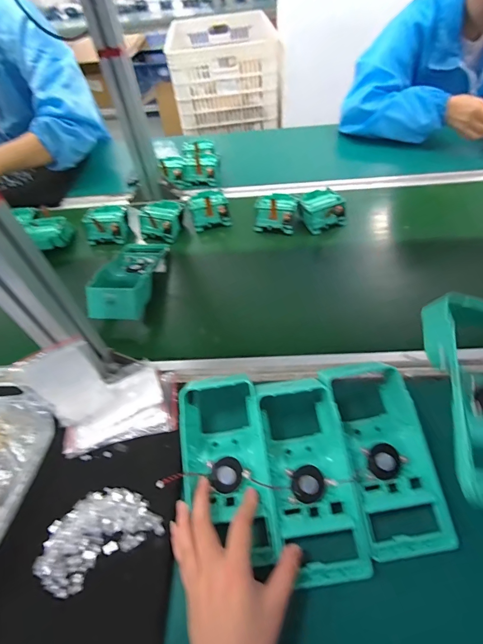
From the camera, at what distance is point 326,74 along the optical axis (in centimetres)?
156.8

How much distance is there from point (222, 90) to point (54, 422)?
1.472 m

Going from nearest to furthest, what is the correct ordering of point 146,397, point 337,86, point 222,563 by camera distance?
point 222,563 < point 146,397 < point 337,86

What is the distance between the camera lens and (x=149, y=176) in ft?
2.177

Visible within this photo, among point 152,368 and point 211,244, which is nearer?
point 152,368

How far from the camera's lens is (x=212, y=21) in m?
1.637

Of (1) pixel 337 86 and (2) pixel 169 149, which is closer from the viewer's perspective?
(2) pixel 169 149

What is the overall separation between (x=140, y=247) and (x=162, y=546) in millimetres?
477

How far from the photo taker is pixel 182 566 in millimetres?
283

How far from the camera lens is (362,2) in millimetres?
1297

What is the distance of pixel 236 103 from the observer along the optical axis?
140.2cm

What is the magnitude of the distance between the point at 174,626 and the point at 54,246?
610 millimetres

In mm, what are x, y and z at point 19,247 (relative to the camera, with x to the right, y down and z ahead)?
(-191, -65, 280)

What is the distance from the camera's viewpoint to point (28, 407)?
0.377 meters

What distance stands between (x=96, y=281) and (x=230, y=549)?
397 mm

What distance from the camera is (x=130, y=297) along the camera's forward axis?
0.478 m

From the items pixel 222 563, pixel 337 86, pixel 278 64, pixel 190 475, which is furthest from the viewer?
pixel 337 86

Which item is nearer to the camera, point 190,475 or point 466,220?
point 190,475

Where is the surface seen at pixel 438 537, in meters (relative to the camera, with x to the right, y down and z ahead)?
(0.181, 0.199, 0.299)

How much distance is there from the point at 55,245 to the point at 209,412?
1.527ft

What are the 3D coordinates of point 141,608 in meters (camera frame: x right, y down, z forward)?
(-0.089, 0.256, 0.290)

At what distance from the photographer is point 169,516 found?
12.73 inches

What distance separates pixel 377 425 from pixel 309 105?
1828 millimetres
